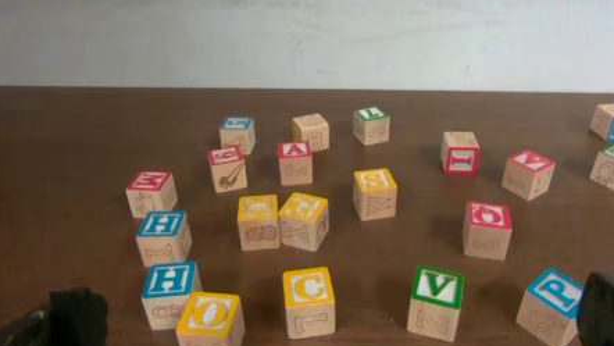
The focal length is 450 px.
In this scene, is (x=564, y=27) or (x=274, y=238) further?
(x=564, y=27)

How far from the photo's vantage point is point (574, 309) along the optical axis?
25.8cm

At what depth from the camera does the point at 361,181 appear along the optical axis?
15.05 inches

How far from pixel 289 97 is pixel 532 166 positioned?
1.070 feet

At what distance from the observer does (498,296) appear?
311 mm

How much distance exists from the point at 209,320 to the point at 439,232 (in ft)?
0.642

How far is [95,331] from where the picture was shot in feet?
0.282

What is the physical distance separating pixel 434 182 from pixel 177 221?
0.234 meters

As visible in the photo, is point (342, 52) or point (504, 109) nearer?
point (504, 109)

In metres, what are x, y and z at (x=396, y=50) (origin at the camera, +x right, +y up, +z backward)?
(0.118, 0.162, -0.583)

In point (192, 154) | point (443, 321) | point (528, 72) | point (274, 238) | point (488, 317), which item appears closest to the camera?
point (443, 321)

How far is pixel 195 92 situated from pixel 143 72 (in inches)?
3.26

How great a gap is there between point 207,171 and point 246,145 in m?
0.051

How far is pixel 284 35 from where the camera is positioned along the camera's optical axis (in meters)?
0.588

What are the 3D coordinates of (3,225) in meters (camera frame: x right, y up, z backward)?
(-0.262, -0.045, -0.403)

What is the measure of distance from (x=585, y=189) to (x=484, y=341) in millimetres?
215

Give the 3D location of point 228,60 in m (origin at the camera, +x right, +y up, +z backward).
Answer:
(-0.107, 0.155, -0.618)

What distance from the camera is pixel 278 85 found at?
63.2cm

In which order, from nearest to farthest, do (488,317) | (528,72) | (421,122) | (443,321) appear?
(443,321) < (488,317) < (421,122) < (528,72)

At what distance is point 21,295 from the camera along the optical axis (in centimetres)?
33.4

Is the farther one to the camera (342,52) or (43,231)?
(342,52)

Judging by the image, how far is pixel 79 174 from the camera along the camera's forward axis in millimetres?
467

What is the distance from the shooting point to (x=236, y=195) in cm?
42.3
